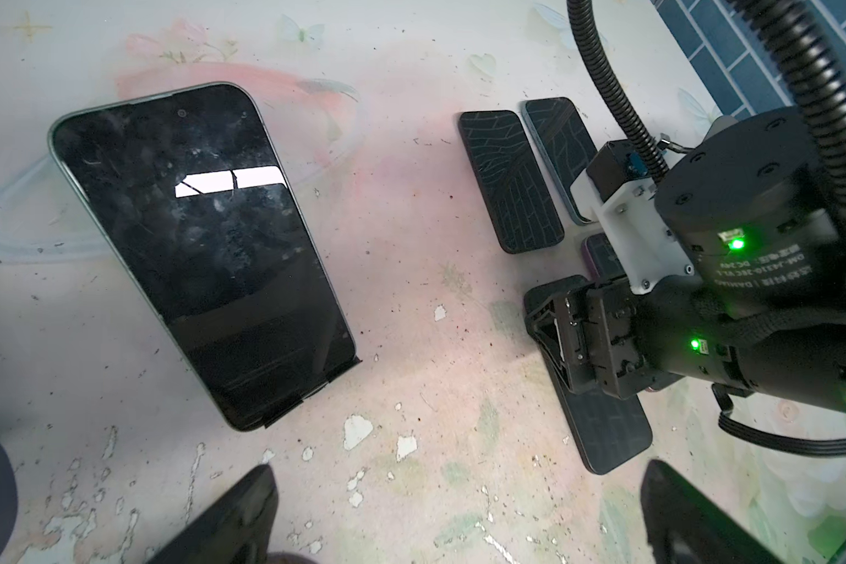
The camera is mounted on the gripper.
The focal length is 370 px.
what in-plane offset gets the end effector aligned with the phone at (171, 168) in the wrist cam view
In metres, please. Tell me briefly. About 0.114 metres left and 0.053 metres up.
If we only count the gripper's forward direction, how far is the phone at (171, 168) from the fingertips? In metres, please. Tell me briefly. About 0.092 metres, forward only.
